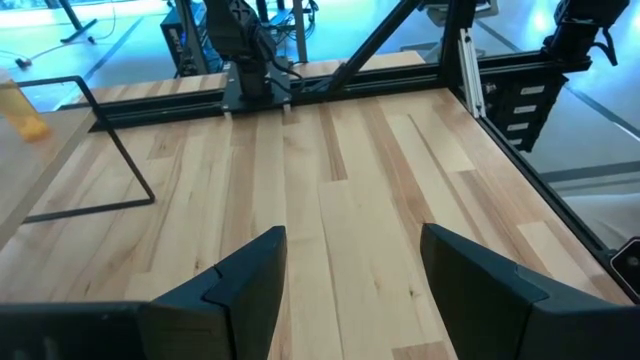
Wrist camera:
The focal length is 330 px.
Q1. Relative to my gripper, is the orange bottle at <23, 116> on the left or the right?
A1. That's left.

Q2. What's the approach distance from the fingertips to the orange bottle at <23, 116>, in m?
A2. 0.196 m from the fingertips.

